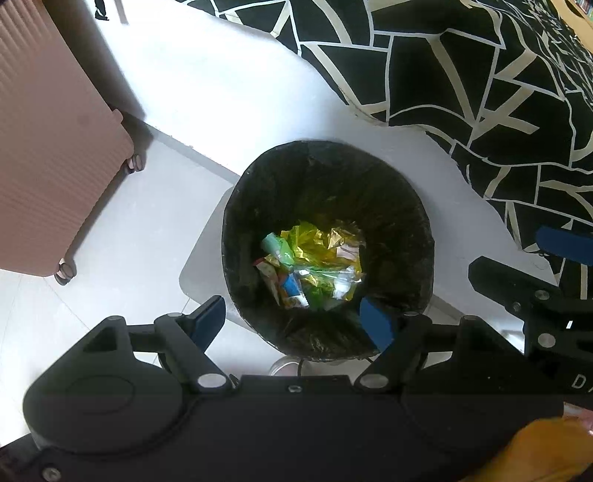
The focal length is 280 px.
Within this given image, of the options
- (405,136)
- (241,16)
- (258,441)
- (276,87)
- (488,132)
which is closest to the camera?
(258,441)

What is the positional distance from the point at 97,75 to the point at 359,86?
749 mm

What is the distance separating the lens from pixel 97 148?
0.548 meters

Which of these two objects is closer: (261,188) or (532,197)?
(532,197)

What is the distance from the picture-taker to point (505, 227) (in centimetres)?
30.8

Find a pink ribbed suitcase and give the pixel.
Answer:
(48, 148)

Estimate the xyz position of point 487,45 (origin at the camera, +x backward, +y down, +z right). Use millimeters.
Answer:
(-118, -126, 129)

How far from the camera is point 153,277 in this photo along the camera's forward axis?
69.2cm

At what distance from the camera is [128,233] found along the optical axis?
0.705m

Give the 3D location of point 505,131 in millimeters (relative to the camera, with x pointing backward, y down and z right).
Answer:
(-164, -82, 170)

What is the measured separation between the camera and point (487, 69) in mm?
133

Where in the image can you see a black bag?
(333, 186)

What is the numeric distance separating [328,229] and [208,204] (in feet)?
1.316

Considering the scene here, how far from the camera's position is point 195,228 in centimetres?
72.9

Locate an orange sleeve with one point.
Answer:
(537,445)

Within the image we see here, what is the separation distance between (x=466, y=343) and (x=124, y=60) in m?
0.706

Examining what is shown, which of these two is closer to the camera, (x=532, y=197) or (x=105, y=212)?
(x=532, y=197)

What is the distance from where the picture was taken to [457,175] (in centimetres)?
29.6

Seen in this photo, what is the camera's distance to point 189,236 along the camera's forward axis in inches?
28.51

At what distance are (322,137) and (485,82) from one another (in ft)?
0.875
